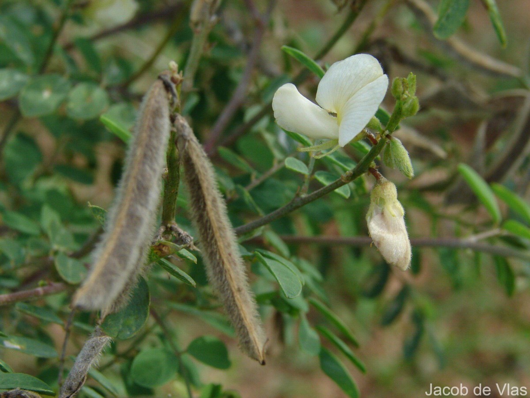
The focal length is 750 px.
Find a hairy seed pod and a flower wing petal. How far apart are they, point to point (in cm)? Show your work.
Hairy seed pod: pixel (219, 244), depth ≈ 11.6 cm
Flower wing petal: pixel (346, 80), depth ≈ 11.8 cm
Gap across the image ≈ 3.3 cm
Depth gap = 11.8 - 11.6 = 0.2 cm
Straight-line distance = sqrt(gap across the image^2 + depth gap^2) = sqrt(3.3^2 + 0.2^2) = 3.3 cm
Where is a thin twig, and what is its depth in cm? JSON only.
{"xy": [317, 193], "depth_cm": 12.2}
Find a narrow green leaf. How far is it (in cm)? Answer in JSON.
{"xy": [480, 190], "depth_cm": 16.8}
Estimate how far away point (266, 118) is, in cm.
19.2
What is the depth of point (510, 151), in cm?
20.4
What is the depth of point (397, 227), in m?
0.120
